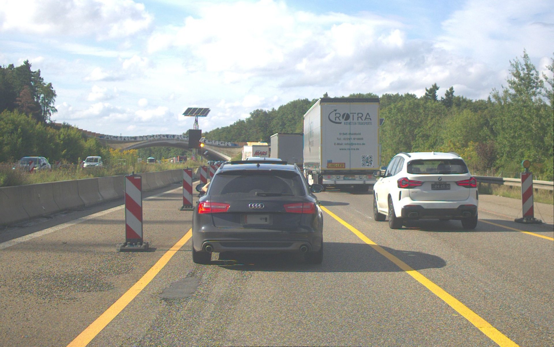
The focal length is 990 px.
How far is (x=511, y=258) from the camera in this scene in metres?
15.4

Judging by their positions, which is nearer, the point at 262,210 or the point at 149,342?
the point at 149,342

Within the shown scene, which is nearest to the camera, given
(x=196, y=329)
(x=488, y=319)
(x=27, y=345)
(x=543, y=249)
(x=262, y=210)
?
(x=27, y=345)

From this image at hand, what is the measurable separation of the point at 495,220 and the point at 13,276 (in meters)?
15.1

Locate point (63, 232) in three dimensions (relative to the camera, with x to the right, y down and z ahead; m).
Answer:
(-4.21, 1.23, 19.63)

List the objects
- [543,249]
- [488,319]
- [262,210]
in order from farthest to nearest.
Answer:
[543,249] > [262,210] > [488,319]

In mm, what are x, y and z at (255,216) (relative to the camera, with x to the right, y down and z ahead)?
(-259, 606, 13018)

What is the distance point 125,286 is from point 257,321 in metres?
2.95

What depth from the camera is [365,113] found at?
138 feet

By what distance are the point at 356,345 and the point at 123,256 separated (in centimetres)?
770

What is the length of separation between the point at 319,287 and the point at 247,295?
1.05 m

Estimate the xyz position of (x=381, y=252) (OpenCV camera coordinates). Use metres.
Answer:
(1.73, 1.33, 16.13)

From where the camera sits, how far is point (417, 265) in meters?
14.2

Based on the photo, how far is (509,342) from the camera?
8.33 metres

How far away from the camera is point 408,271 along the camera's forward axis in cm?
1335

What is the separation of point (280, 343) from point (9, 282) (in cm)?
500

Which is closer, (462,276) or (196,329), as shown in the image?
(196,329)

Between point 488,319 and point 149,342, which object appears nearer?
point 149,342

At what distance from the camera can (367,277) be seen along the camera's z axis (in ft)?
41.7

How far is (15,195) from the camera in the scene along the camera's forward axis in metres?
22.0

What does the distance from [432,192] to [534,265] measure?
20.7 feet

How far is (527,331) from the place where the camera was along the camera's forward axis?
8.77m

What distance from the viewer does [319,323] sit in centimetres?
914
